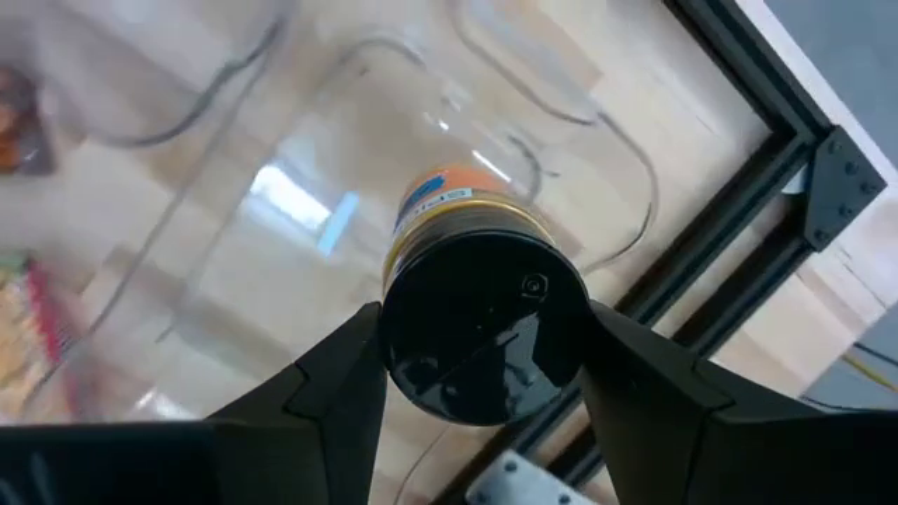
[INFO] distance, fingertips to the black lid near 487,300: 1.7 cm.
